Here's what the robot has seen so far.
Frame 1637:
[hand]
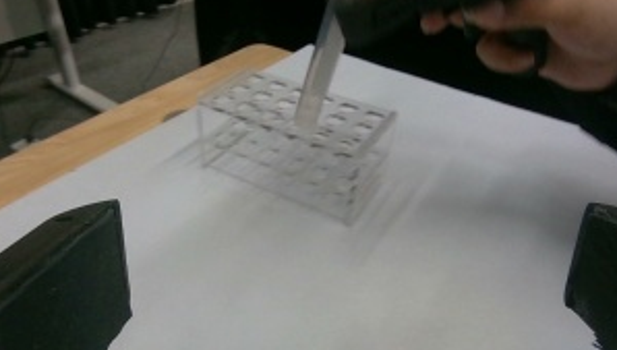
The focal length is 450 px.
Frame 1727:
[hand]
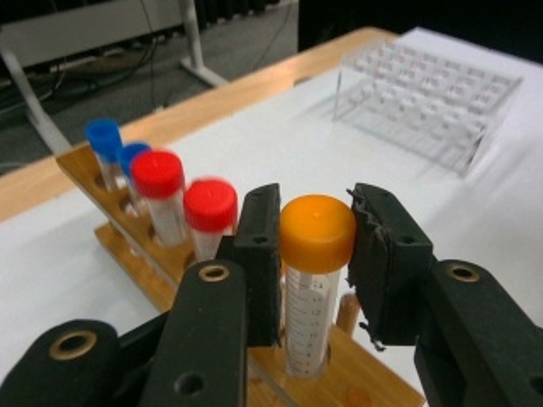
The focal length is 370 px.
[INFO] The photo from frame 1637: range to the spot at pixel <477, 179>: 43.8 cm
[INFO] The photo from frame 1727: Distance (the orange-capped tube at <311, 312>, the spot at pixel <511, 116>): 43.8 cm
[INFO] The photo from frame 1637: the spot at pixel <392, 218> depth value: 38.6 cm
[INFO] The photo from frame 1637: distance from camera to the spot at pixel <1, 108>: 166.6 cm
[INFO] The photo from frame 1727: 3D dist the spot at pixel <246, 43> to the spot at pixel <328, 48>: 171.0 cm
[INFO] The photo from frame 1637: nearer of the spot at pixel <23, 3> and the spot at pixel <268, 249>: The spot at pixel <268, 249>
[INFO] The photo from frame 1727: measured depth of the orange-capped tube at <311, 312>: 9.8 cm
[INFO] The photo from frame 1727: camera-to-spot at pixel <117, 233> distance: 28.2 cm
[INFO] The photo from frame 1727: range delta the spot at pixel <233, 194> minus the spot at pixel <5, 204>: -21.2 cm
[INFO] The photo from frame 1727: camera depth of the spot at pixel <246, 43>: 216.4 cm
